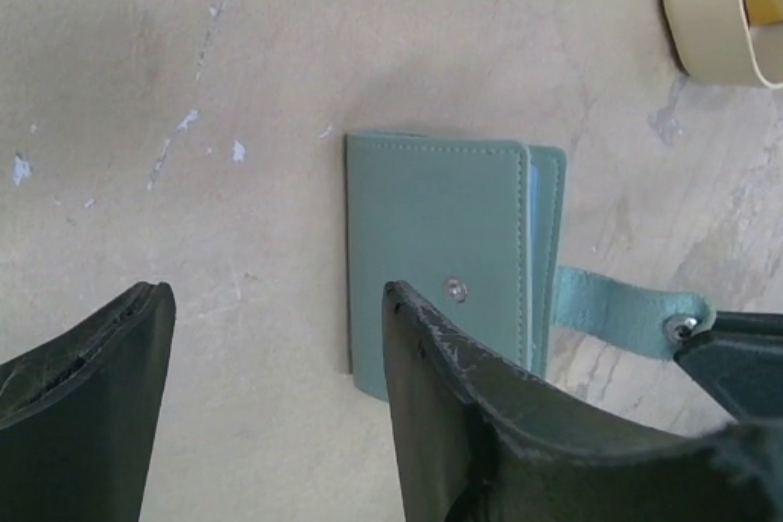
> What lateral offset separates the card holder located at (453, 198) from the gripper's fingertips? Give it in millimetres. Just the number. Count left as positive.
-57
> If the hand keeps moving straight where it points, how far until the fingertips are level with the tan tray located at (736, 54)? Give it in millimetres. Just the number.
189
> How far must I push the gripper forward so the fingertips line up with the card holder located at (453, 198)? Give it in millimetres. Just the number.
64
> Is the gripper currently to the right of the tan tray located at (736, 54), so that it must move left?
No
